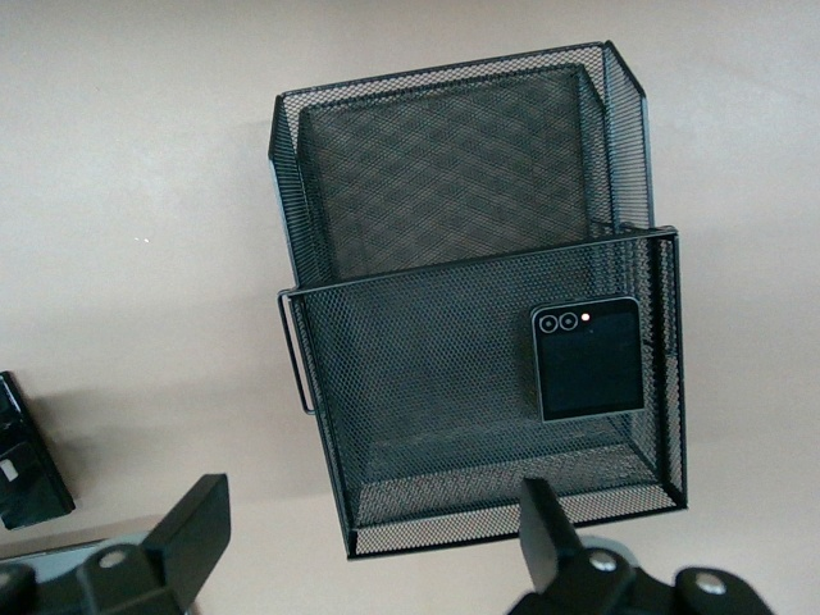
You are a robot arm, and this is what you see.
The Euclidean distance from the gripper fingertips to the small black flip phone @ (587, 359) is 213 mm.
